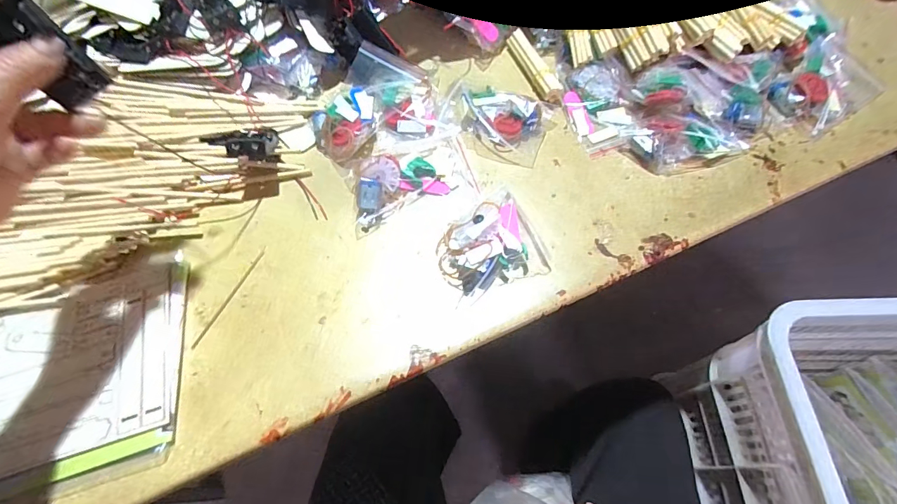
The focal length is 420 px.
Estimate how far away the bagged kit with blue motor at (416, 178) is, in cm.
37.7
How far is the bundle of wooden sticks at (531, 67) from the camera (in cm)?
44.3
